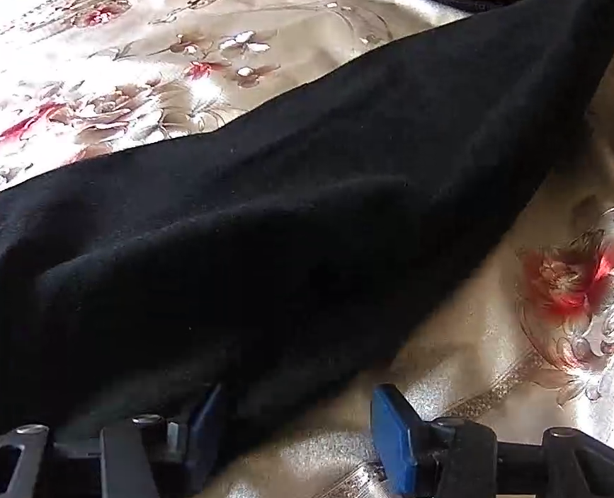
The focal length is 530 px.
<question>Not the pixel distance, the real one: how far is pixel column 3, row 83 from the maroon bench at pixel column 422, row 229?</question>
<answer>I can't see the maroon bench here.</answer>
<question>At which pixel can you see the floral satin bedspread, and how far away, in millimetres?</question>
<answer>column 224, row 15, 491 mm</answer>
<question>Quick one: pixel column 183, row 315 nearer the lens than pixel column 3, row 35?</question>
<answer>yes</answer>
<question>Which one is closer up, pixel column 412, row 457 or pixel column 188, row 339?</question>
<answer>pixel column 412, row 457</answer>
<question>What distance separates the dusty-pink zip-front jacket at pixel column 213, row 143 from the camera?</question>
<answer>There isn't a dusty-pink zip-front jacket in this view.</answer>
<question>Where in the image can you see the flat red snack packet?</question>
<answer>The camera can't see the flat red snack packet from here.</answer>
